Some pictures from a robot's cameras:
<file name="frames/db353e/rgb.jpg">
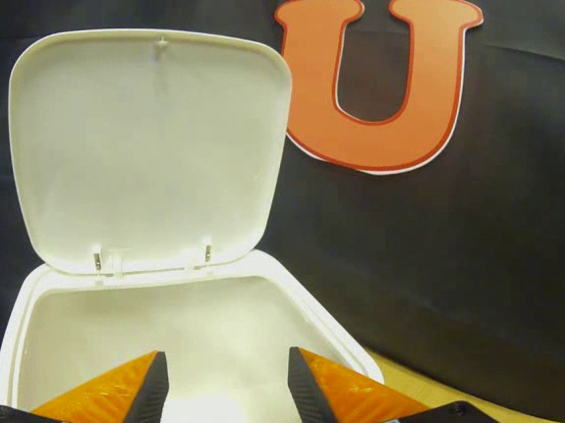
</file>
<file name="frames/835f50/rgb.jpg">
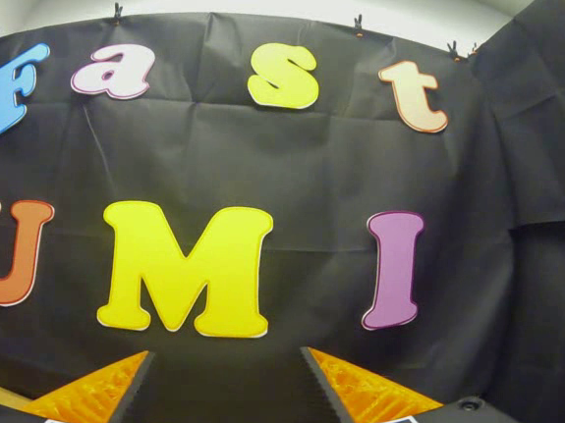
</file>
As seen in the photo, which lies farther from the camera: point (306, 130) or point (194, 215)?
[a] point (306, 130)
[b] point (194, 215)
a
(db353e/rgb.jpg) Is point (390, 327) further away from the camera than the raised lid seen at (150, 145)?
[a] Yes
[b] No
a
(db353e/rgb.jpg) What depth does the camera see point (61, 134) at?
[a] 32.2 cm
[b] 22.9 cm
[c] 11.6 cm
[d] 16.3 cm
d
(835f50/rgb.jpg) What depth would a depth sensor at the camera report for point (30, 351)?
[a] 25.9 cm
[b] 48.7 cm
b
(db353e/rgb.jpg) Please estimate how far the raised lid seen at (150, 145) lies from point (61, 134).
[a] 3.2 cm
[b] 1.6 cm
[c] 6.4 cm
c
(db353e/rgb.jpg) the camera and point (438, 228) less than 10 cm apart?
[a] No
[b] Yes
a
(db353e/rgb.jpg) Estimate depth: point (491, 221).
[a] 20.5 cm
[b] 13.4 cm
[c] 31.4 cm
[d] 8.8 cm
c
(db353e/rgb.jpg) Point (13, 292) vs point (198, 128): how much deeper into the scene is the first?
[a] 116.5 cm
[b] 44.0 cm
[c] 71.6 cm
b
